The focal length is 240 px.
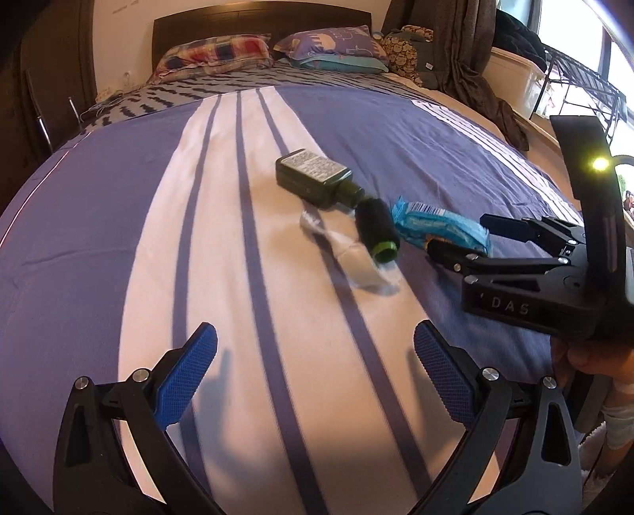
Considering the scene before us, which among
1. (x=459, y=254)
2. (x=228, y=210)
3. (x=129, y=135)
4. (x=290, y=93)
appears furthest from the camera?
(x=290, y=93)

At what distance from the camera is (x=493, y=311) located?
0.320 ft

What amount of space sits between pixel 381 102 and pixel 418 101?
0.938 feet

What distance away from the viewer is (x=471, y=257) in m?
0.131

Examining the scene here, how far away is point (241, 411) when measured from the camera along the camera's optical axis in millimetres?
100

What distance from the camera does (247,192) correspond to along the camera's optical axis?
0.217 metres

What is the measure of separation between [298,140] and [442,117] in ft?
1.900

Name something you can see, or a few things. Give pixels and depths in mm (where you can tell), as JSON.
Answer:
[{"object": "dark green bottle", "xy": [312, 178], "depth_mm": 190}, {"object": "crumpled white scrap", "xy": [356, 258], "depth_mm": 152}, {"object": "blue snack packet", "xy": [436, 227], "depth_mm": 177}, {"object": "white box", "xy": [511, 75]}]

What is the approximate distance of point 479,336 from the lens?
13.3 cm

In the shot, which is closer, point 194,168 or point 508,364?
point 508,364

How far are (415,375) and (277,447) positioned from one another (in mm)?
83

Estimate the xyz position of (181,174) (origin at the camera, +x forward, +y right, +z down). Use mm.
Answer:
(239, -158, -94)

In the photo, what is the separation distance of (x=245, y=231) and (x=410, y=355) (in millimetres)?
146

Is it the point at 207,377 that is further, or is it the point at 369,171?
the point at 369,171

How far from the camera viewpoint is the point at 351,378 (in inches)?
4.61

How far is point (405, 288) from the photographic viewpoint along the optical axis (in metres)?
0.158

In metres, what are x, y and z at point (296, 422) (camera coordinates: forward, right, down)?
(0.100, -0.011, 0.082)

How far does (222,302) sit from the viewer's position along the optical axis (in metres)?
0.142
